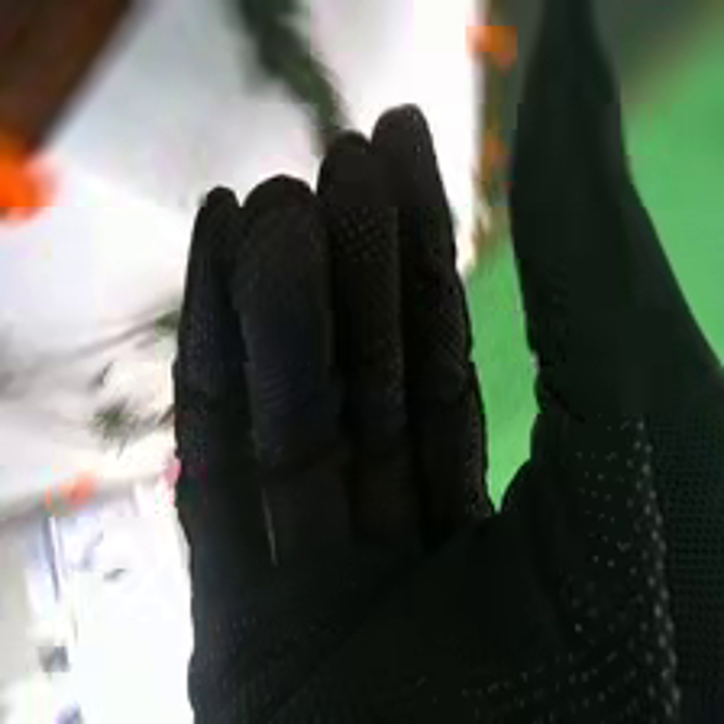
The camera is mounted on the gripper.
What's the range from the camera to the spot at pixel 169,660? 246.7 cm
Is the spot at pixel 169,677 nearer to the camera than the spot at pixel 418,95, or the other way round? the spot at pixel 418,95
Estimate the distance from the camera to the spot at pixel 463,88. 24.8 cm
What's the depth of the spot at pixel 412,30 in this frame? 18.6 cm
